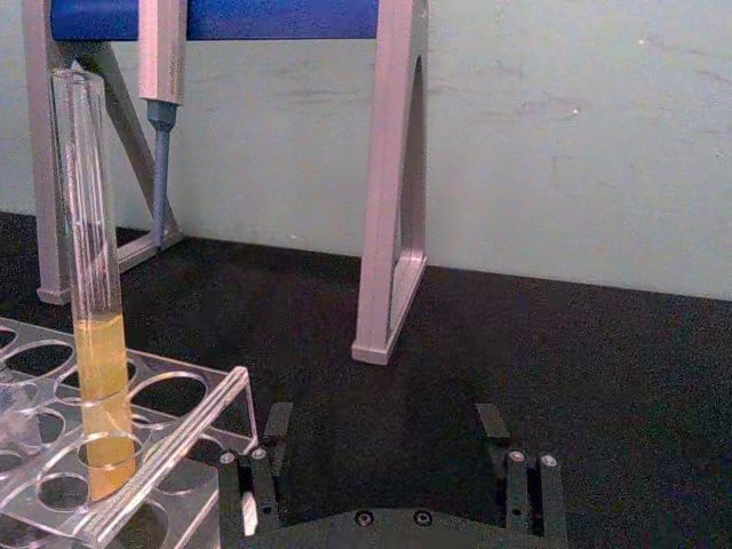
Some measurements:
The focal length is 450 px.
In three-dimensional space, how far apart are pixel (399, 518) and pixel (109, 183) in metres? A rough figure will do. Reply in plain English. It's about 0.16 metres.
Pixel (579, 71) from pixel (428, 320), distance in metres? A rough figure will do. Reply in plain English. That's roughly 0.23 metres.
Give the depth of pixel (214, 216) relative to the camera. I need it in metres. A rough figure will do. Reply in plain English. Maybe 0.50 metres.
Let me know how far beyond pixel (399, 518) pixel (293, 121) sits along the viewing direction. I need it in metres. A rough figure will do. Reply in plain English. Just about 0.34 metres.
Distance of pixel (109, 183) from the lens in metres? A rough figure will do. Reply in plain English. Approximately 0.17 metres.
